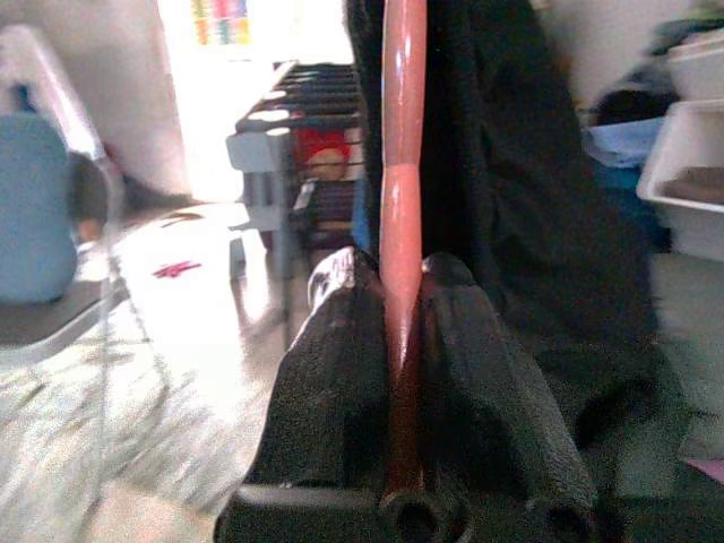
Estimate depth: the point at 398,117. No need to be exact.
89 mm

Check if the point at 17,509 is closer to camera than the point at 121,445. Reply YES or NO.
YES

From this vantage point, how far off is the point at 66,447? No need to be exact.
1212 mm

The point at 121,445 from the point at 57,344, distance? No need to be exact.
416 mm

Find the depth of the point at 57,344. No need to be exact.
943 mm

